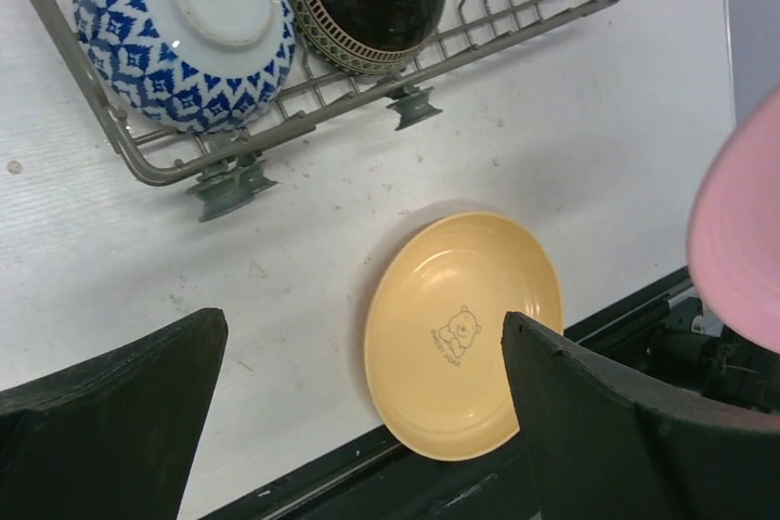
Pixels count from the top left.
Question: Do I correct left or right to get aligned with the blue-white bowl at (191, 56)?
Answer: Hmm, left.

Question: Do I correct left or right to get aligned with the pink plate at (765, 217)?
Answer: Hmm, right.

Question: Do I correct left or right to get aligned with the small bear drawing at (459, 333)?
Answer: Hmm, right.

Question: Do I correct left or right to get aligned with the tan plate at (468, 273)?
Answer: Hmm, right.

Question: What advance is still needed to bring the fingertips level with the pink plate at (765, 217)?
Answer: It's 2.7 inches.

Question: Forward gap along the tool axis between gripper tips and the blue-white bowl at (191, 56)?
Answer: That'd be 5.5 inches.

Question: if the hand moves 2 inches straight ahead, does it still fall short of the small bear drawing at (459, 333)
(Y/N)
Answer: Y

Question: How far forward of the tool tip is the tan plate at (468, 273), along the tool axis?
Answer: The tan plate at (468, 273) is 6.5 inches ahead.

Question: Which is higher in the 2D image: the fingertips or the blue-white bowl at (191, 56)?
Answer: The blue-white bowl at (191, 56) is higher in the 2D image.

